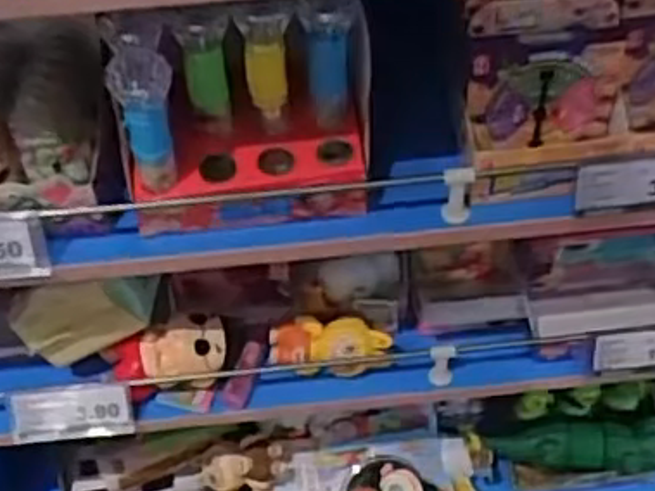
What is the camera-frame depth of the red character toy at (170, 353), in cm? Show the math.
Edge pixels: (111, 365), (229, 348)
True size parallel to the image plane ≈ 9.7 cm
Size in the image = sqrt((229 - 111)^2 + (365 - 348)^2) = 119 px
Focal length ≈ 970 px
Depth = focal length * true size / size in the image = 970 * 9.7 / 119 = 79.1 cm
